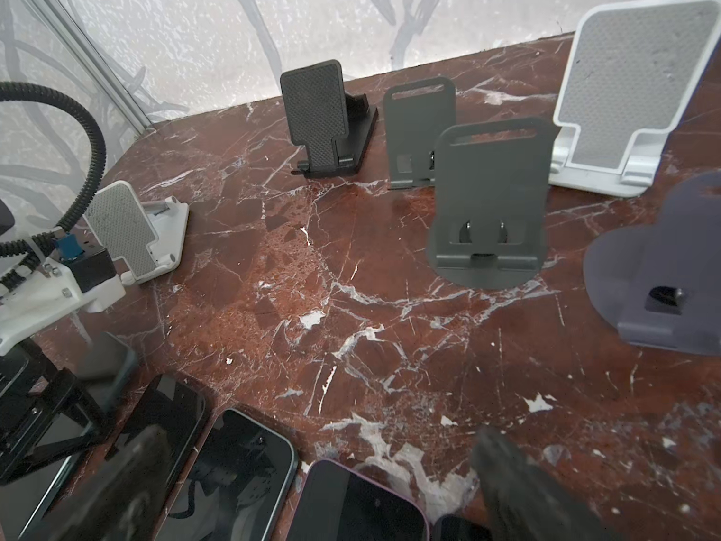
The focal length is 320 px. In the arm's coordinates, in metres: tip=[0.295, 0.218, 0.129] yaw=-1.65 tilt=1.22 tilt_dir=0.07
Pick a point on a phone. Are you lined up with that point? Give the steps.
Phone: at (231, 494)
Where the gripper would land if it went straight down: (389, 495)
Offset right in the picture ≈ -0.100 m
Offset up in the picture ≈ 0.005 m
Picture right, in the arm's axes = (cos(yaw), sin(yaw)) = (cos(-1.65), sin(-1.65)) = (-0.079, -0.997)
Picture up, in the arm's axes = (-sin(yaw), cos(yaw)) = (0.997, -0.079)
Move = offset right * picture right + offset up * picture up = -0.100 * (-0.079, -0.997) + 0.005 * (0.997, -0.079) = (0.013, 0.099) m
Goal = tip + move = (0.295, 0.218) + (0.013, 0.099) = (0.308, 0.317) m
Distance to move = sqrt(0.013^2 + 0.099^2) = 0.100 m
Lined up (within 0.02 m)? 0.100 >= 0.02, so no
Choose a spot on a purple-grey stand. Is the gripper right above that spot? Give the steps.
Purple-grey stand: at (683, 279)
Where the gripper would land if it went straight down: (389, 495)
Offset right in the picture ≈ 0.154 m
Offset up in the picture ≈ 0.065 m
Picture right, in the arm's axes = (cos(yaw), sin(yaw)) = (cos(-1.65), sin(-1.65)) = (-0.079, -0.997)
Picture up, in the arm's axes = (-sin(yaw), cos(yaw)) = (0.997, -0.079)
Move = offset right * picture right + offset up * picture up = 0.154 * (-0.079, -0.997) + 0.065 * (0.997, -0.079) = (0.053, -0.159) m
Goal = tip + move = (0.295, 0.218) + (0.053, -0.159) = (0.348, 0.059) m
Distance to move = sqrt(0.053^2 + (-0.159)^2) = 0.168 m
Lined up (within 0.02 m)? 0.168 >= 0.02, so no
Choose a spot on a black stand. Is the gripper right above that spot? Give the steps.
Black stand: at (333, 117)
Where the gripper would land if it went straight down: (389, 495)
Offset right in the picture ≈ 0.000 m
Offset up in the picture ≈ 0.291 m
Picture right, in the arm's axes = (cos(yaw), sin(yaw)) = (cos(-1.65), sin(-1.65)) = (-0.079, -0.997)
Picture up, in the arm's axes = (-sin(yaw), cos(yaw)) = (0.997, -0.079)
Move = offset right * picture right + offset up * picture up = 0.000 * (-0.079, -0.997) + 0.291 * (0.997, -0.079) = (0.290, -0.023) m
Goal = tip + move = (0.295, 0.218) + (0.290, -0.023) = (0.585, 0.195) m
Distance to move = sqrt(0.290^2 + (-0.023)^2) = 0.291 m
Lined up (within 0.02 m)? 0.291 >= 0.02, so no
